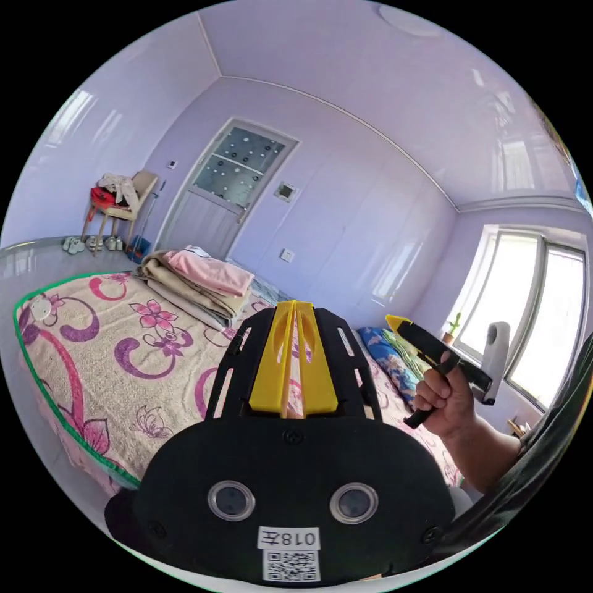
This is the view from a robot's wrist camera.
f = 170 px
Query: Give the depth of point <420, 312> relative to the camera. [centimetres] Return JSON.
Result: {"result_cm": 192.1}
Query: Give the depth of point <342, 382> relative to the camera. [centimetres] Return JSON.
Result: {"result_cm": 6.9}
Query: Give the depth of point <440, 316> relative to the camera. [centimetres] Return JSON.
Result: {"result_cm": 161.8}
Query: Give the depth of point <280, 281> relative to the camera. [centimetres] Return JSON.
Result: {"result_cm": 186.5}
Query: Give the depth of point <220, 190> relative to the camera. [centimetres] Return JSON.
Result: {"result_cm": 160.4}
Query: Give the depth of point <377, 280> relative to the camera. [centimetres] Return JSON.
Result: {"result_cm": 192.9}
